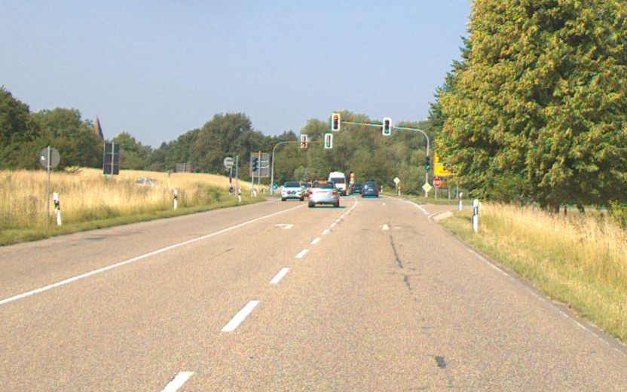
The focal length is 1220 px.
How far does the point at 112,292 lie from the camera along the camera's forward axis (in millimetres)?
16631

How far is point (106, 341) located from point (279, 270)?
941 cm

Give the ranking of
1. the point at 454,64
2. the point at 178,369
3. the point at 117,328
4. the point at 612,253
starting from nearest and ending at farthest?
the point at 178,369 < the point at 117,328 < the point at 612,253 < the point at 454,64

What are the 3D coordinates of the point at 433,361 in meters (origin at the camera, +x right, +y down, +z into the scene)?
(1.03, 1.35, 10.39)

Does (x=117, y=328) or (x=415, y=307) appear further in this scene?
(x=415, y=307)

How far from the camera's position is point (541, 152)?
49.4 metres

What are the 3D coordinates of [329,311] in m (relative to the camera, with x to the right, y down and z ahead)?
(0.20, 1.31, 14.58)

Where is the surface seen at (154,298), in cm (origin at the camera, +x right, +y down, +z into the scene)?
(-203, 125, 1583)

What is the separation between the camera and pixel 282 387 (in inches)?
358

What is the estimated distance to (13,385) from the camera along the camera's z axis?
355 inches

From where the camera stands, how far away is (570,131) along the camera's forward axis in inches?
1932

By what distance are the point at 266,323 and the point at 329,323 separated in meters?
0.68

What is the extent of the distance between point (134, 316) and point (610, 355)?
536 centimetres

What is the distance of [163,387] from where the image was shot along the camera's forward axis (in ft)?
29.5

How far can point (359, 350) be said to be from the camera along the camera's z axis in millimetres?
11155

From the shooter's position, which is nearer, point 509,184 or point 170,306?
point 170,306

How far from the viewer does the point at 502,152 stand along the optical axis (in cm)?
4946

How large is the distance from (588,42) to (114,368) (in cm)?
4364

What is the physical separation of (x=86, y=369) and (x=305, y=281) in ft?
29.4

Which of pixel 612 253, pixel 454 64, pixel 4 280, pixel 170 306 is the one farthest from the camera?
pixel 454 64

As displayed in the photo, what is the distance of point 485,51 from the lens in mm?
52351

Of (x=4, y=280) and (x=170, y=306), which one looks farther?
(x=4, y=280)

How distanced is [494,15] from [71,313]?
40504mm
